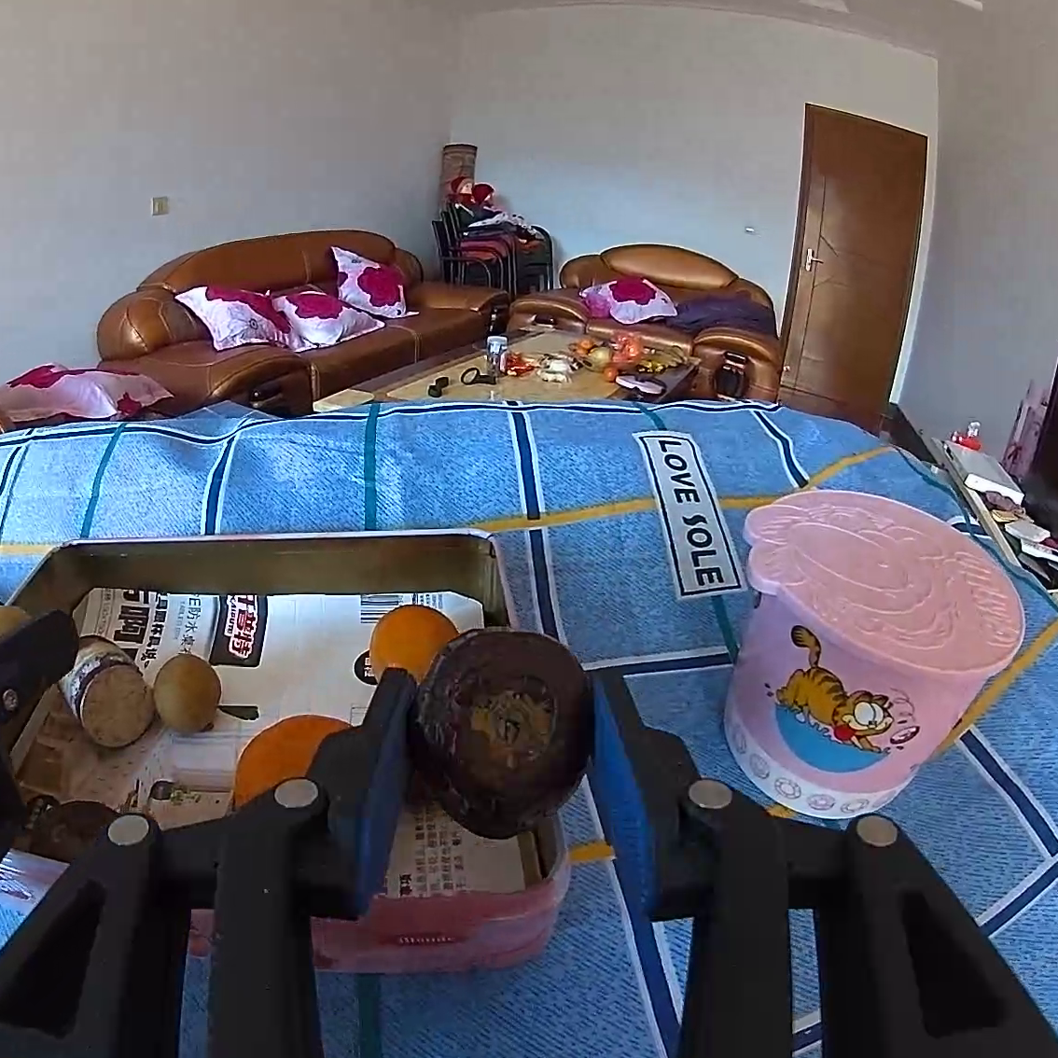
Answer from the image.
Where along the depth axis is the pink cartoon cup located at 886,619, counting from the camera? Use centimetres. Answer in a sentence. Relative to the camera, the pink cartoon cup located at 886,619 sits at a depth of 13.0 centimetres.
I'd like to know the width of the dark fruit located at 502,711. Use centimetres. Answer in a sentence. The true width of the dark fruit located at 502,711 is 3.4 centimetres.
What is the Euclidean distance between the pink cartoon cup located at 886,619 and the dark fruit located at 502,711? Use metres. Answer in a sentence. Measured point to point, the pink cartoon cup located at 886,619 and the dark fruit located at 502,711 are 0.111 metres apart.
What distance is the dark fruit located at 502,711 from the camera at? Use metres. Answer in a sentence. From where the picture was taken, the dark fruit located at 502,711 is about 0.100 metres away.
